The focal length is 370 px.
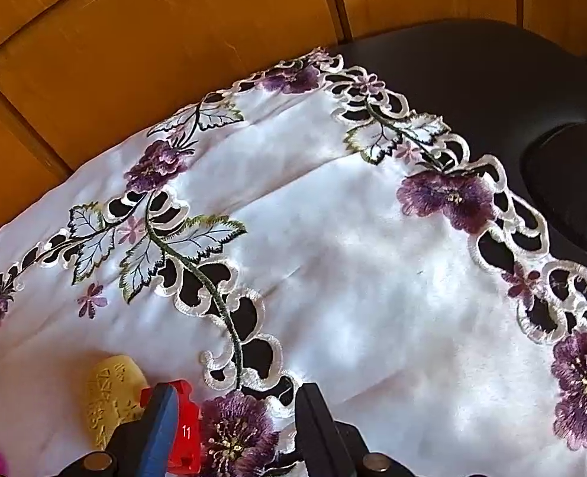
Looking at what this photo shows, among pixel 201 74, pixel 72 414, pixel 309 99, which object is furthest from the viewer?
pixel 201 74

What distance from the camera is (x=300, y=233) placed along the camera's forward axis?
22.2cm

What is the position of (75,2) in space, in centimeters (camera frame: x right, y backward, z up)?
(-19.7, -25.8, 24.9)

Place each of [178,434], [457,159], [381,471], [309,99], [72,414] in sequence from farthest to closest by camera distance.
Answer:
[309,99], [457,159], [72,414], [178,434], [381,471]

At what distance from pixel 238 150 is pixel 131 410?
0.666 ft

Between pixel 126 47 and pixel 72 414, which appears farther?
pixel 126 47

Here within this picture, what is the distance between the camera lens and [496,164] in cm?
21.6

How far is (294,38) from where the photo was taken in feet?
1.289

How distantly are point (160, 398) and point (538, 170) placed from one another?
0.266 metres

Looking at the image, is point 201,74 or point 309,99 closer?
point 309,99

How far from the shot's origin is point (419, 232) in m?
0.205

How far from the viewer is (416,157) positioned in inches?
9.38

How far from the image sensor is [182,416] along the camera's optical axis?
15.6cm

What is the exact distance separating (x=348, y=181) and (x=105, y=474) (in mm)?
214

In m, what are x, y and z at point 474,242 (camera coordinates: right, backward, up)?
(0.106, -0.193, 0.001)

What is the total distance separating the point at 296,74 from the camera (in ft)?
1.075

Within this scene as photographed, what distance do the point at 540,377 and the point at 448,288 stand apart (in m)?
0.070

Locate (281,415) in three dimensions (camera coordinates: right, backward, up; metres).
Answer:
(-0.004, -0.161, -0.084)

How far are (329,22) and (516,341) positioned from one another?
1.308 ft

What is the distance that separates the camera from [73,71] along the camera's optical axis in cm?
30.7

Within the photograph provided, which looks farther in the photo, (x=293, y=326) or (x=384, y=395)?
(x=293, y=326)

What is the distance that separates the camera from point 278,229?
22.7cm

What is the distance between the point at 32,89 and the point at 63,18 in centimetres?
8.7
